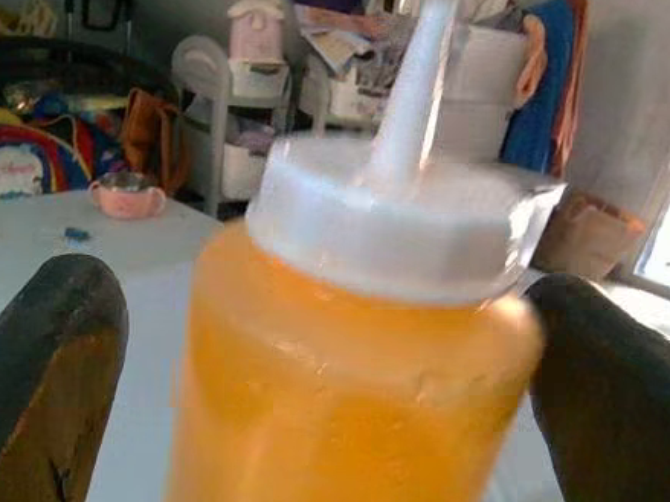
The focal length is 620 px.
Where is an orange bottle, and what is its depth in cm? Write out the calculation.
Position in the image: (362, 357)
Endpoints: (191, 314), (535, 361)
Size in the image = √((535 - 191)² + (361 - 314)²) = 347 px
Real size ≈ 4.7 cm
Depth = focal length × real size / size in the image = 620 × 4.7 / 347 = 8.4 cm
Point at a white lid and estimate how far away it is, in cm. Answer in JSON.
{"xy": [383, 220], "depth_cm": 7.5}
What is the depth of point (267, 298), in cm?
8.3
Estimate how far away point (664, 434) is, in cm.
6.8
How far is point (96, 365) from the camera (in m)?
0.085
